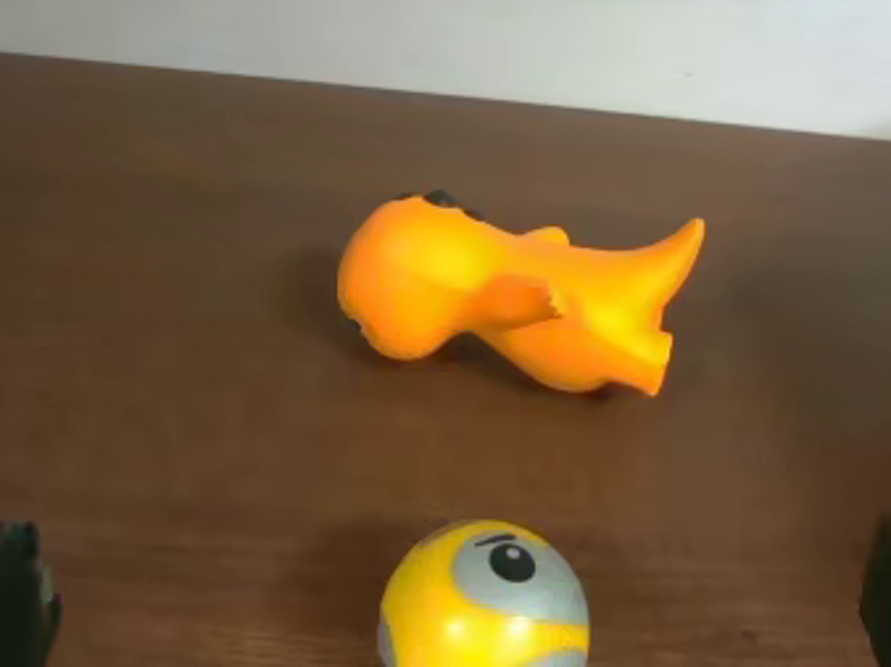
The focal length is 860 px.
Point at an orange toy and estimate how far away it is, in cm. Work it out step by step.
Position in the image: (560, 304)
Endpoints: (341, 275), (664, 308)
Apparent size = sqrt((664 - 341)^2 + (308 - 275)^2) = 325 px
Real size ≈ 12.8 cm
Distance from the camera = focal length * real size / apparent size = 860 * 12.8 / 325 = 33.9 cm
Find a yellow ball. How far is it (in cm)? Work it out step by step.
Position in the image: (483, 599)
Endpoints: (380, 626), (586, 626)
Apparent size = 586 - 380 = 206 px
Real size ≈ 5.5 cm
Distance from the camera = focal length * real size / apparent size = 860 * 5.5 / 206 = 23.0 cm
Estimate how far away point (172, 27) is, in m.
0.603
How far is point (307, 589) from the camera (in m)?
0.273
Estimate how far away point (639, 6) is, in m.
0.582
